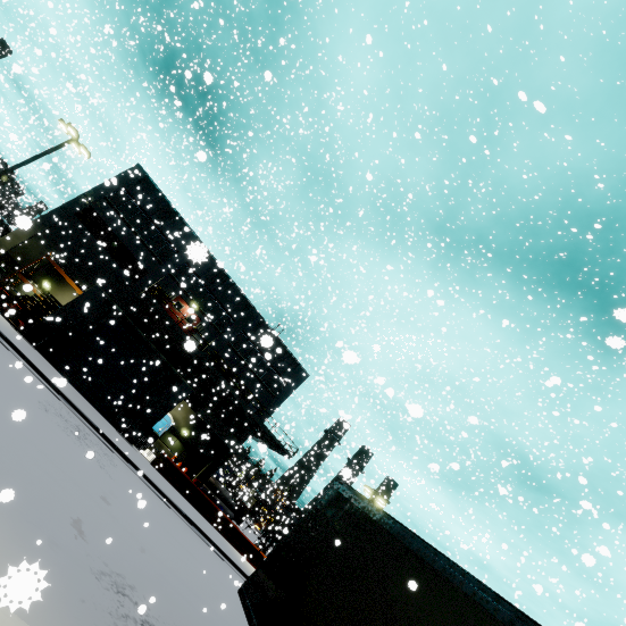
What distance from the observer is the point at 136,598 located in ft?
24.5

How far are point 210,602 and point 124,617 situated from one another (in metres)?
6.25

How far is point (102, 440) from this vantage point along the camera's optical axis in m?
17.0

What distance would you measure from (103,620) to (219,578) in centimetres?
1103

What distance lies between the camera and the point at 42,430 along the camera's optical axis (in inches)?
436

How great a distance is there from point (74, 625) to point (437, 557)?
5.53 metres

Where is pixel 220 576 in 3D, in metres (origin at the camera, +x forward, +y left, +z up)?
(15.44, 4.14, -11.79)

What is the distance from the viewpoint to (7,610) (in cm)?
390

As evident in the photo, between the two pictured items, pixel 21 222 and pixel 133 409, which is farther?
pixel 133 409

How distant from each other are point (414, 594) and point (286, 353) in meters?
31.8

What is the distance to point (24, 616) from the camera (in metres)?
4.48

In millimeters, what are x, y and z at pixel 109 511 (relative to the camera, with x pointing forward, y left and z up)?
(10279, 6075, -5934)

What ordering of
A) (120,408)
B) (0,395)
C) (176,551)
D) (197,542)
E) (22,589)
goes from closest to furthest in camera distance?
(22,589) → (0,395) → (176,551) → (197,542) → (120,408)

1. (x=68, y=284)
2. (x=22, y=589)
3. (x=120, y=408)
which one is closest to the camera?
(x=22, y=589)

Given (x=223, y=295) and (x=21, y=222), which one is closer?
(x=21, y=222)

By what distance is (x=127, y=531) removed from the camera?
33.6 feet

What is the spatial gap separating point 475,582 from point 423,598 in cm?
70

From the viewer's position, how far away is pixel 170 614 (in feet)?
27.1

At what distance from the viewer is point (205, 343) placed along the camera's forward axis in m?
32.6

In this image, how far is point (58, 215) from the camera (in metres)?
28.5

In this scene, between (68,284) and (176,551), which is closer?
(176,551)

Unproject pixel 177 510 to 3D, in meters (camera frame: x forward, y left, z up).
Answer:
(18.40, 7.19, -10.49)

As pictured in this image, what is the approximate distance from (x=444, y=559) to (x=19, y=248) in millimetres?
33946
